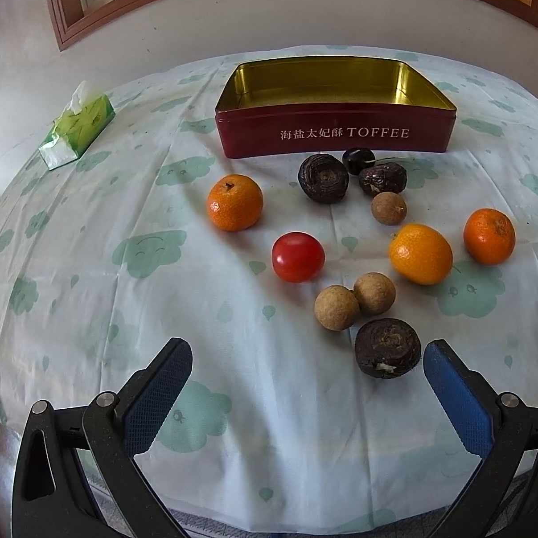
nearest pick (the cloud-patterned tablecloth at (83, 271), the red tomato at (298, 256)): the red tomato
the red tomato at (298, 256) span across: 3.1 cm
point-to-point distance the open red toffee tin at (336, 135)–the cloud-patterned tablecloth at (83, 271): 25.8 cm
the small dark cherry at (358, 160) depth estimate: 21.0 cm
